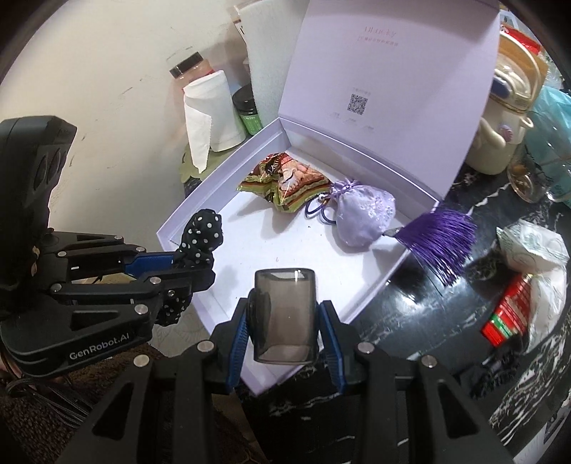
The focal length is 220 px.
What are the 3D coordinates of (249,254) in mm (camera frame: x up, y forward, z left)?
(-11, 255, 41)

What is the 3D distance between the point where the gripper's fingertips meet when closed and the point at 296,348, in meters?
0.043

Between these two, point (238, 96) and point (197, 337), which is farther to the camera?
point (197, 337)

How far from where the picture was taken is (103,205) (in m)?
0.411

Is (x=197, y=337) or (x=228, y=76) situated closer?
(x=228, y=76)

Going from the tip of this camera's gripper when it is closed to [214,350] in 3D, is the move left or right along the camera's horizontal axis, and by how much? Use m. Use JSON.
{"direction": "left", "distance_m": 0.027}

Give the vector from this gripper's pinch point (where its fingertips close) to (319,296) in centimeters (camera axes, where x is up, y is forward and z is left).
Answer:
(-1.4, 8.2, -3.4)

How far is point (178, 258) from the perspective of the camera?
13.9 cm

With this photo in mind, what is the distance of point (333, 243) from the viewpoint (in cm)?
22.8

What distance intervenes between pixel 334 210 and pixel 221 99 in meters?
0.233

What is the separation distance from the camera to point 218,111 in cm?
27.4

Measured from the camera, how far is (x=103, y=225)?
45.4cm

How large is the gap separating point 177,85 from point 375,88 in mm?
358

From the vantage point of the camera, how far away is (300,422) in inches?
6.57

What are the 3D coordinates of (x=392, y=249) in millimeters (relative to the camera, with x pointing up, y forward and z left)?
(-4, 204, -110)

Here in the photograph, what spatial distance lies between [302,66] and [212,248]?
238mm

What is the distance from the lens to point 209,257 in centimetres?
14.6

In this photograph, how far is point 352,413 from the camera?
0.515 ft

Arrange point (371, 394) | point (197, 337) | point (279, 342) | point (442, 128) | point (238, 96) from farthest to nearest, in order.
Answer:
point (197, 337), point (238, 96), point (442, 128), point (279, 342), point (371, 394)

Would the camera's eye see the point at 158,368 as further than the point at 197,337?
No

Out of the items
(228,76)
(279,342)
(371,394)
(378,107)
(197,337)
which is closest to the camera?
(371,394)

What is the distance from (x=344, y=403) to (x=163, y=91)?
0.546m

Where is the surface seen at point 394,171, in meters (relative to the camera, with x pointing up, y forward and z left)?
(0.068, 0.175, -0.101)

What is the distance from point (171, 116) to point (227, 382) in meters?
0.469

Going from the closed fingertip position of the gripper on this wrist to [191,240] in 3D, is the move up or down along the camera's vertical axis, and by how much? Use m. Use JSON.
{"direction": "up", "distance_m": 0.040}

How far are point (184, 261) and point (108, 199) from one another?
1.560 ft

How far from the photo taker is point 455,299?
0.166 m
